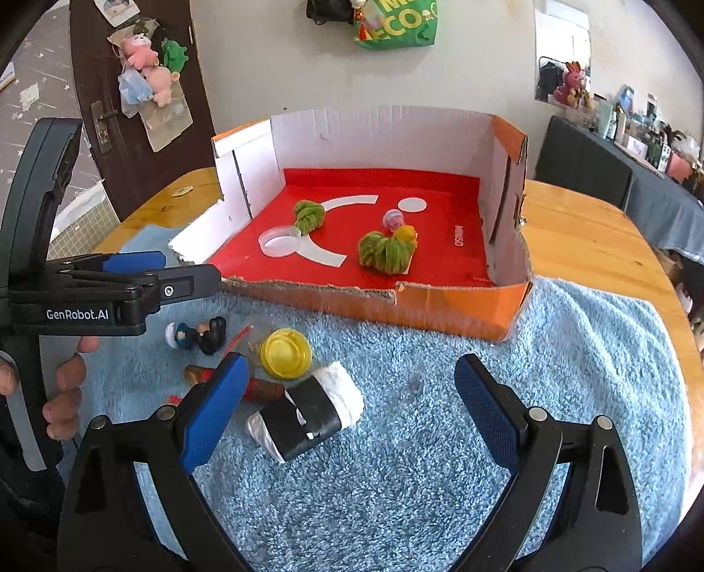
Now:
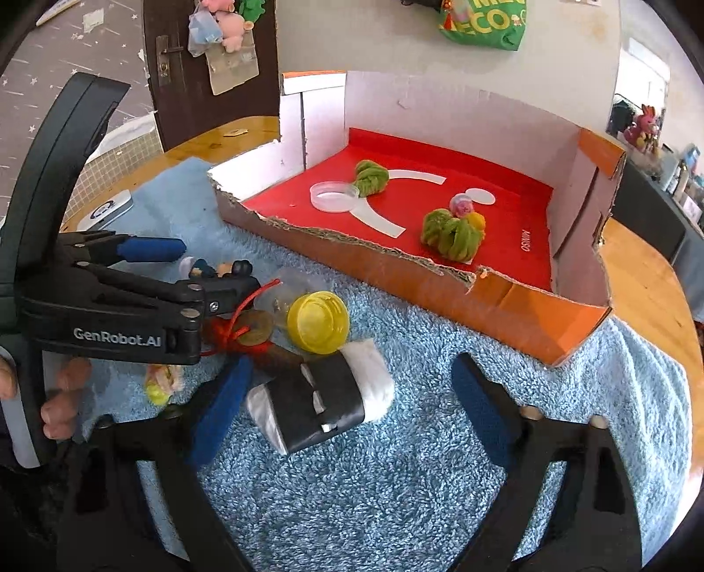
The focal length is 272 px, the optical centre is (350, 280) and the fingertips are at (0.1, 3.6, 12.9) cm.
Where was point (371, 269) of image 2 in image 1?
[321, 301]
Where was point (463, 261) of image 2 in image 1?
[399, 273]
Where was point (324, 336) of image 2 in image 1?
[294, 364]
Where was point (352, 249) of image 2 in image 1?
[299, 291]
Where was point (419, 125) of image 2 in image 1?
[345, 152]
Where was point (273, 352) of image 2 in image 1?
[258, 386]
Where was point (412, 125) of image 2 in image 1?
[339, 153]
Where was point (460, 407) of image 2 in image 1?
[419, 396]
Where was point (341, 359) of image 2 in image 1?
[313, 380]
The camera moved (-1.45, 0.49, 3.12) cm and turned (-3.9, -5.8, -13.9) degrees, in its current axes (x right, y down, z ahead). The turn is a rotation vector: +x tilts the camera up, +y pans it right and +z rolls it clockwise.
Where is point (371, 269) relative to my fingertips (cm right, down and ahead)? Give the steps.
Same point in image 1: (321, 301)
Lens distortion: small
Corrected for the turn = (321, 301) rotated by (3.9, 5.8, 13.9) degrees = (346, 278)
Disparity in x = 346 - 371 = -25 px
Pixels from centre = 346 - 350 = -4 px
Depth = (focal length * move right - pixels from centre * move ahead) / disparity = (272 * (-1.45) - (-4) * 3.12) / (-25) = (-394.4 - (-12.48)) / (-25) = -381.92 / (-25) = 15.3 cm
Right of the camera = (x - centre x) * depth / focal length = (371 - 350) * 15.3 / 272 = 1.2 cm
Down from the camera = (y - centre y) * depth / focal length = (269 - 280) * 15.3 / 272 = -0.6 cm
Offset = (right, down, depth) - fingertips = (1.2, -0.6, 15.3) - (0.1, 3.6, 12.9) = (1.1, -4.2, 2.4) cm
Would closing now pinch that exact spot? no
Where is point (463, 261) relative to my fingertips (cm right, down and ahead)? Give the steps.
Same point in image 1: (399, 273)
Lens distortion: too large to triangulate
Depth by eye ≈ 16.8 cm
Right of the camera ≈ 7.4 cm
Down from the camera ≈ -1.3 cm
Offset = (right, down, depth) - fingertips = (7.4, -1.3, 16.8) - (0.1, 3.6, 12.9) = (7.3, -4.9, 3.9) cm
Would closing now pinch that exact spot? no
